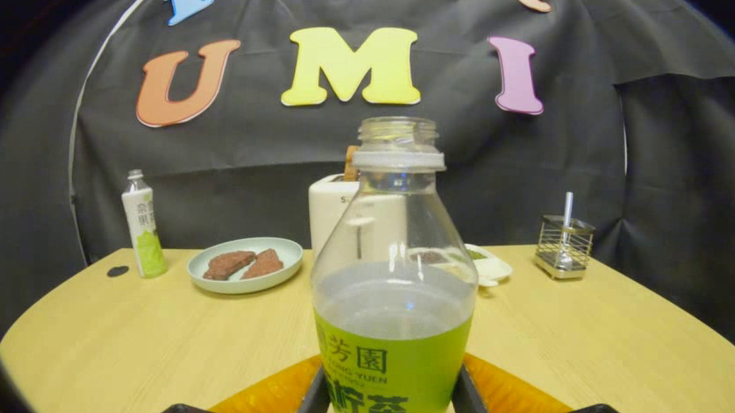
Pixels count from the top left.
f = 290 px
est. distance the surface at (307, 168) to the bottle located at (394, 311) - 569 mm
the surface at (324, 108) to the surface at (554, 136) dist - 607 mm
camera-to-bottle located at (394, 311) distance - 80 mm
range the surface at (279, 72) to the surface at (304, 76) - 64 mm
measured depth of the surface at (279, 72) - 587 mm
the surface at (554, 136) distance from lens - 649 mm
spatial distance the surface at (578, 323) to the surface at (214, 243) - 731 mm
